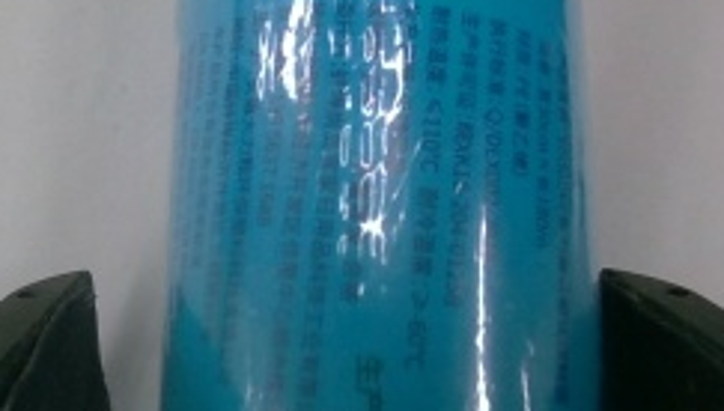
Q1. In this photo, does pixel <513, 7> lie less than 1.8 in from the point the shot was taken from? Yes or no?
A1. no

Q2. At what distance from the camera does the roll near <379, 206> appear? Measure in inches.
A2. approximately 3.1 in

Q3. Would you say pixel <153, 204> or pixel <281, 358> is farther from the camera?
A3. pixel <153, 204>

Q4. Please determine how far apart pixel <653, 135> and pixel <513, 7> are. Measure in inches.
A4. approximately 2.8 in

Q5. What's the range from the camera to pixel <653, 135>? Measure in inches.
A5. approximately 5.8 in

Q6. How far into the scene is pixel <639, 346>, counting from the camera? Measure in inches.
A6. approximately 3.4 in

